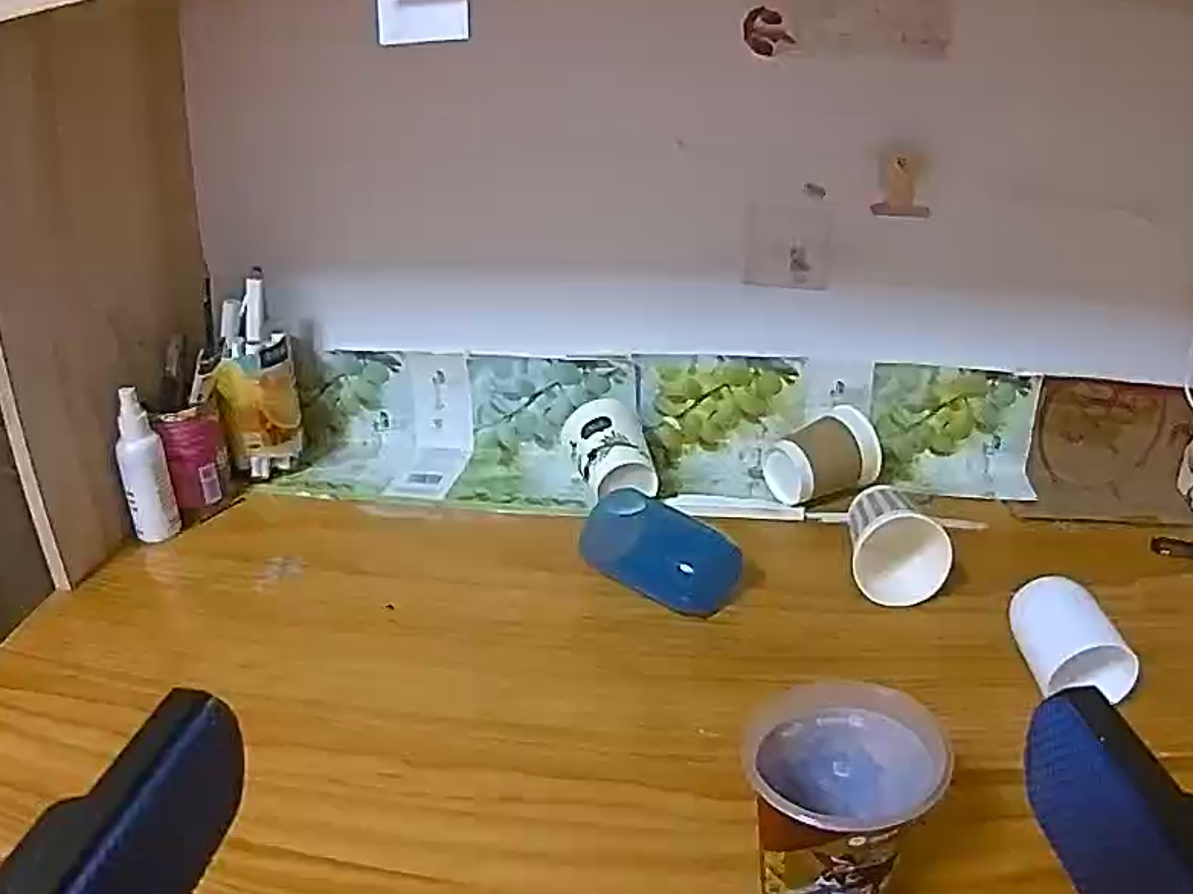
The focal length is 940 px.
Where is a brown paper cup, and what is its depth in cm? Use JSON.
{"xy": [824, 453], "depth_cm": 75.0}
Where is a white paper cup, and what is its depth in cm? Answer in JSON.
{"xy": [900, 545], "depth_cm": 63.2}
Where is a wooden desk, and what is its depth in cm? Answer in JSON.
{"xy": [470, 784], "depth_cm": 49.1}
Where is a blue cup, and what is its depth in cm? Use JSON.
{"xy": [661, 556], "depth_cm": 62.9}
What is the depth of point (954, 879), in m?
0.415
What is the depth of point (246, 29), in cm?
73.7
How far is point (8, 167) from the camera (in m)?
0.550
